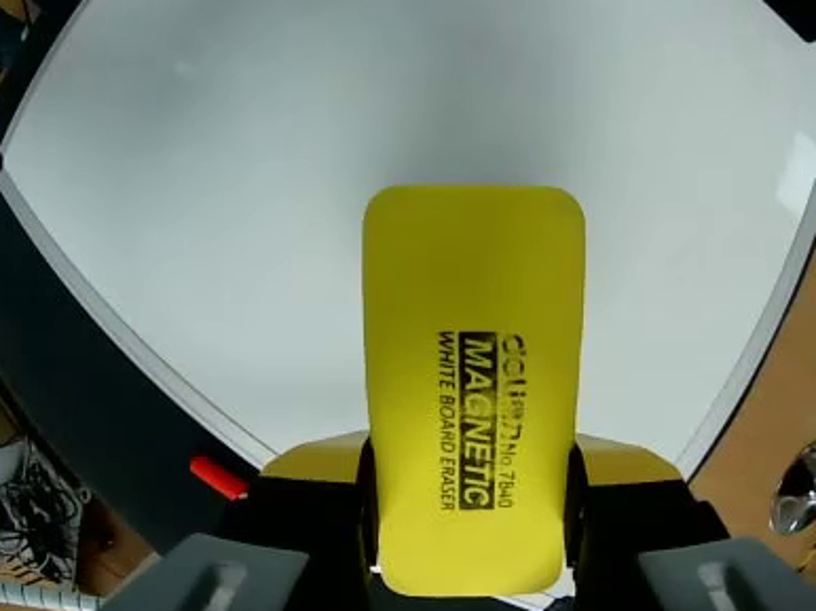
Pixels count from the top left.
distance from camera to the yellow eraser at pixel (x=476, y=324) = 9.5cm
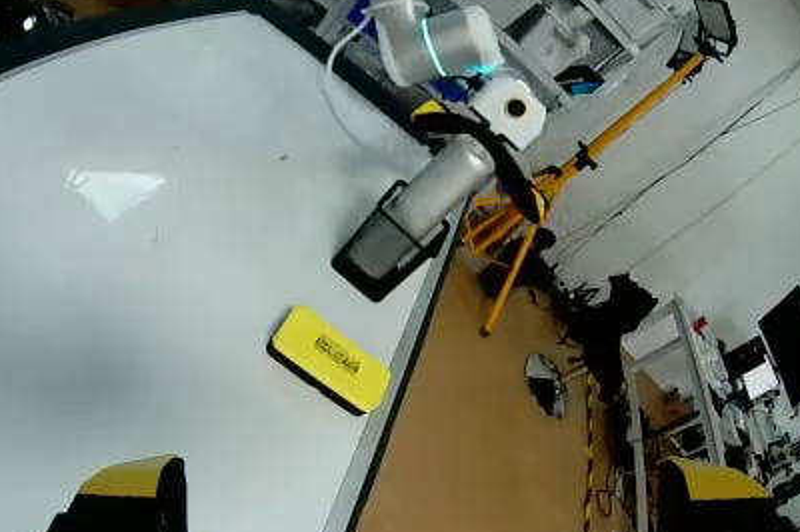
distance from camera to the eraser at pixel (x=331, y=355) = 35.8cm
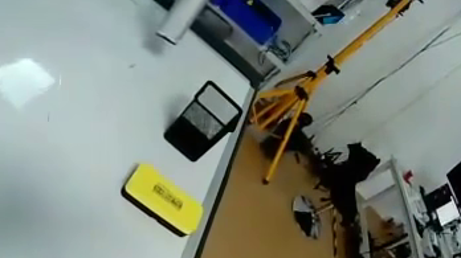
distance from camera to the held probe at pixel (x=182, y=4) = 44.3cm
